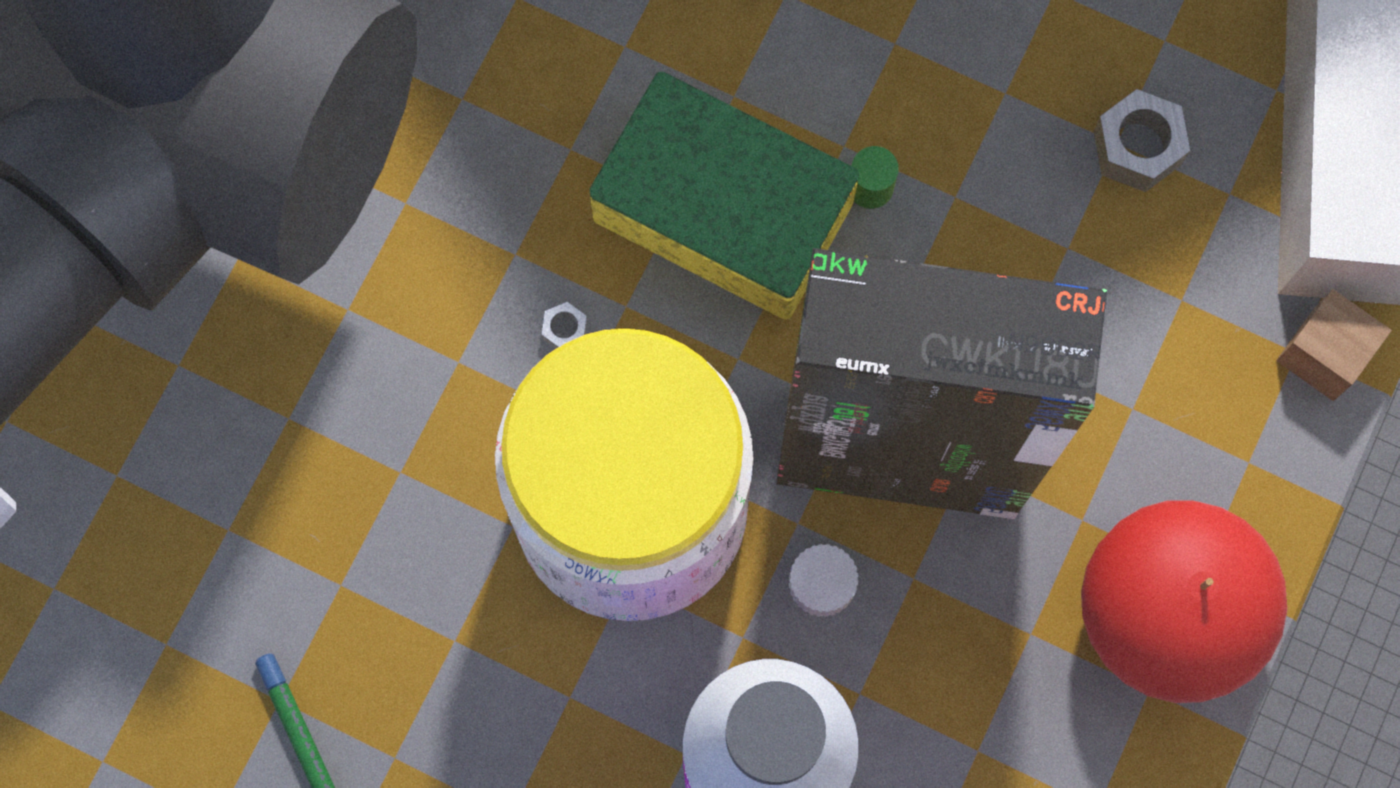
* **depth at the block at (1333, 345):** 86.3 centimeters.
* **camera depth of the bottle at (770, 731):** 68.6 centimeters.
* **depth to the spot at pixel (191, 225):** 76.1 centimeters.
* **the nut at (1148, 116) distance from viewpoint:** 90.3 centimeters.
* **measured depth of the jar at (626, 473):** 76.5 centimeters.
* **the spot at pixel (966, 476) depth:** 81.5 centimeters.
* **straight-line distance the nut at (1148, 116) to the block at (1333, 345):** 11.7 centimeters.
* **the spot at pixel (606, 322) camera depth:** 89.3 centimeters.
